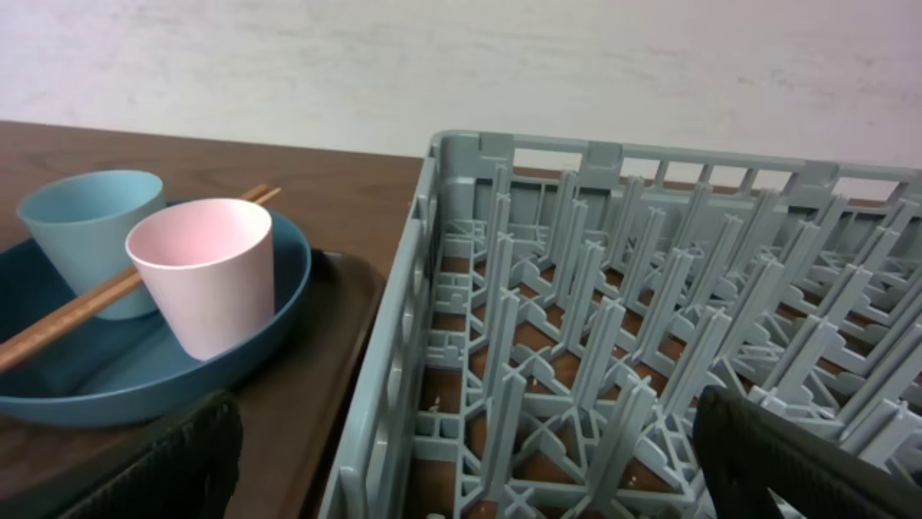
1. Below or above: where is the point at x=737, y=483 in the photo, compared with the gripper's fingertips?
Below
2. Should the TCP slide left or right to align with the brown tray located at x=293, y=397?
left
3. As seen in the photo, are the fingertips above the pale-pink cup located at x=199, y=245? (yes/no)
No
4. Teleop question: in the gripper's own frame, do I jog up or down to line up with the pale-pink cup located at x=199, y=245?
down
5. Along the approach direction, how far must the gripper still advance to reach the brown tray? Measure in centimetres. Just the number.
14.8
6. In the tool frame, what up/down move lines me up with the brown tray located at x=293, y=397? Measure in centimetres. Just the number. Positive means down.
12.2
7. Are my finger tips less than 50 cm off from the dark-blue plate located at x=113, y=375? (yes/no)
Yes
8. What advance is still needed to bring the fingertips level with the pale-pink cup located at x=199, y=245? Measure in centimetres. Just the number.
20.2
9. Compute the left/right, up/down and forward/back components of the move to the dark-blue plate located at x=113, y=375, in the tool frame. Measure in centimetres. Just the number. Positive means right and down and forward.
-21.0, 11.1, 15.3
